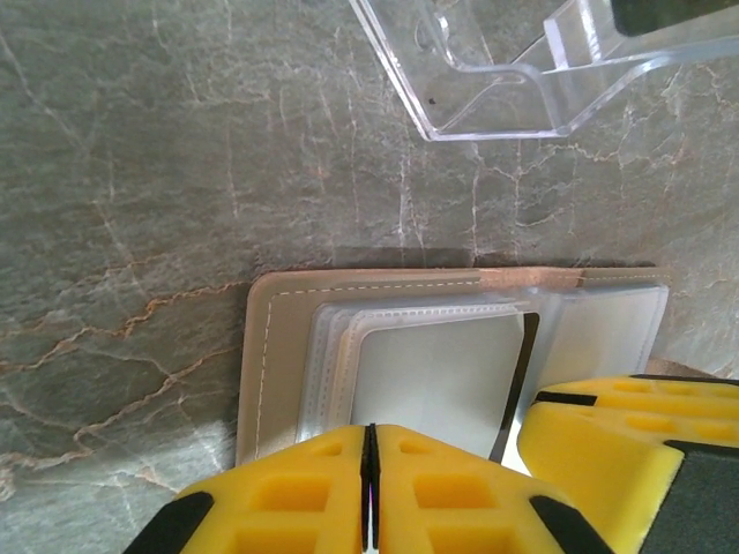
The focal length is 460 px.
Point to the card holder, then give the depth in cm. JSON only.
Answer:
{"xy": [276, 346], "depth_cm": 9.2}

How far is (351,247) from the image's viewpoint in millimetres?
99

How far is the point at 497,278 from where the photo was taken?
0.393 ft

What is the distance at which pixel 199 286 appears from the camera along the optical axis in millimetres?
85

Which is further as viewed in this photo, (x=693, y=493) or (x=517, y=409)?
(x=517, y=409)

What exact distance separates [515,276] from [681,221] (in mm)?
87

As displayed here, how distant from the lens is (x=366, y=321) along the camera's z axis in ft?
0.310

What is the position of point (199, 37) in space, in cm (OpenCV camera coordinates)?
(-2.6, -3.8, 7.2)

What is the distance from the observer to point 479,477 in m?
0.068

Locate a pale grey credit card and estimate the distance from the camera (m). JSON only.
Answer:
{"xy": [439, 369], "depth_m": 0.111}

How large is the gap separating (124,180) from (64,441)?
0.162 feet

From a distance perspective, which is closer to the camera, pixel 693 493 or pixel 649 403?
pixel 693 493

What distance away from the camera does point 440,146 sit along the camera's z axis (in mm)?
101

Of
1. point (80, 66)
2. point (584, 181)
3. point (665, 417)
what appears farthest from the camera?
point (584, 181)

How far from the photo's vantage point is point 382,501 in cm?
6.2

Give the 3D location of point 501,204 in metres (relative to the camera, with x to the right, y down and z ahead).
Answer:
(0.035, -0.019, 0.117)

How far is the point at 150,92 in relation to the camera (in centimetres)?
7.1

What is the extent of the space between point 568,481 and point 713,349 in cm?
16.3
